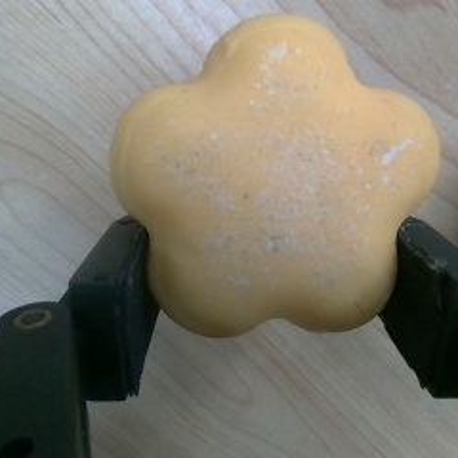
The yellow flower-shaped soap bar has a width of 61 millimeters.
